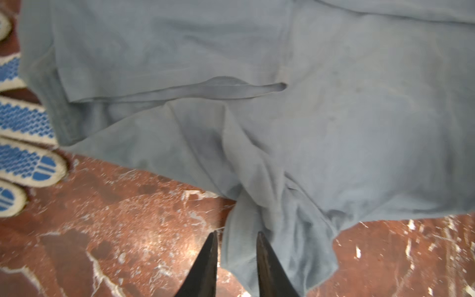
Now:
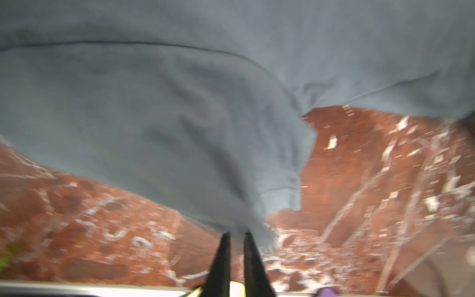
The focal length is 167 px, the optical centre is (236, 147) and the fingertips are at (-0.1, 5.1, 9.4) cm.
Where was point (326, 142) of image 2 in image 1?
[353, 252]
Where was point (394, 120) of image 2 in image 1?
[402, 224]
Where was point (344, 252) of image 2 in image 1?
out of view
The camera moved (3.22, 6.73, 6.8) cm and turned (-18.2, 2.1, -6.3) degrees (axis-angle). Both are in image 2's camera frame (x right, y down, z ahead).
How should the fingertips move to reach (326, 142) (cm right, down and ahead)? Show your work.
Match in image 1: (353, 252)
Lens distortion: small, but non-square pixels can throw off triangulation
Estimated depth ≈ 16.3 cm
Right of the camera = (x - centre x) × depth / focal length = (326 - 236) × 16.3 / 167 = 8.8 cm
Down from the camera = (y - centre y) × depth / focal length = (142 - 147) × 16.3 / 167 = -0.5 cm
Offset = (right, down, depth) - fingertips = (8.8, -0.5, 16.3) - (-0.1, 5.1, 9.4) = (8.9, -5.6, 6.9) cm
Between the fingers? no
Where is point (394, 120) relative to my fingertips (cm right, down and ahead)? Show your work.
Match in image 1: (402, 224)
Lens distortion: small, but non-square pixels can throw off triangulation
Estimated depth ≈ 17.2 cm
Right of the camera = (x - centre x) × depth / focal length = (394 - 236) × 17.2 / 167 = 16.3 cm
Down from the camera = (y - centre y) × depth / focal length = (120 - 147) × 17.2 / 167 = -2.8 cm
Offset = (right, down, depth) - fingertips = (16.3, -2.8, 17.2) - (-0.1, 5.1, 9.4) = (16.4, -7.9, 7.8) cm
Between the fingers? no
